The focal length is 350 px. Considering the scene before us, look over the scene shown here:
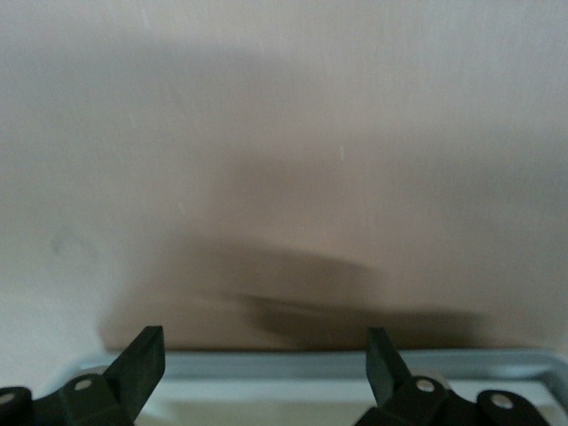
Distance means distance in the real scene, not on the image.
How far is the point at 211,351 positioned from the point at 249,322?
36mm

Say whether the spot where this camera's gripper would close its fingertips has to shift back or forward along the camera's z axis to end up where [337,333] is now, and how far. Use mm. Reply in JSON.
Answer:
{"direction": "forward", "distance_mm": 27}

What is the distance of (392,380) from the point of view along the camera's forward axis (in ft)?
0.379

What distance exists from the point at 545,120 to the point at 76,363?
268 millimetres

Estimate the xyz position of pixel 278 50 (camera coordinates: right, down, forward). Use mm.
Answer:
(-3, -65, 134)

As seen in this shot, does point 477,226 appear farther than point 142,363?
Yes

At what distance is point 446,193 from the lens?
0.150 metres

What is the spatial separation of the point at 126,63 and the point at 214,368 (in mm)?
161

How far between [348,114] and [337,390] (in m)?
0.138

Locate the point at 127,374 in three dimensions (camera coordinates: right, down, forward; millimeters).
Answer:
(-54, 53, 116)

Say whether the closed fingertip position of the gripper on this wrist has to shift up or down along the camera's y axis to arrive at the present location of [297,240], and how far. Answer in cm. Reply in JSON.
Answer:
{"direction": "up", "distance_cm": 5.0}

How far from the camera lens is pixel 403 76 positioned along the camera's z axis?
0.436ft

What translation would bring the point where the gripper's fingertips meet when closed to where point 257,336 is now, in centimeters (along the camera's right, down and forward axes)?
(-0.6, 0.7, 3.5)

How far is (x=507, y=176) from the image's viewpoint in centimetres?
14.4

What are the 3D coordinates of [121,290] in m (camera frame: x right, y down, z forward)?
(-0.095, 0.042, 0.196)

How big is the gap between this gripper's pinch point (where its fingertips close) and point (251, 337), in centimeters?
3.8

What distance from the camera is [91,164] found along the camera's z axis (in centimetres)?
16.4

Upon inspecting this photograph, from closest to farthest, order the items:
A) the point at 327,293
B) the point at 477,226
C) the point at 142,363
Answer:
the point at 142,363
the point at 477,226
the point at 327,293

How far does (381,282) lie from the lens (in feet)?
0.570

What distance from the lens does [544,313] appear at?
0.560 ft

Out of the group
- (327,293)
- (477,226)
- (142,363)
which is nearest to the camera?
(142,363)

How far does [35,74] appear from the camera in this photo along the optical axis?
0.149 m

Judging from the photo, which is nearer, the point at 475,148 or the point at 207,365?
the point at 475,148

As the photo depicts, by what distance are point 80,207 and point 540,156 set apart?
0.213 m

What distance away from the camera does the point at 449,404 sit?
0.101 m

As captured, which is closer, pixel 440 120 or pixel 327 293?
pixel 440 120

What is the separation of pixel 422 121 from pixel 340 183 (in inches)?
1.66
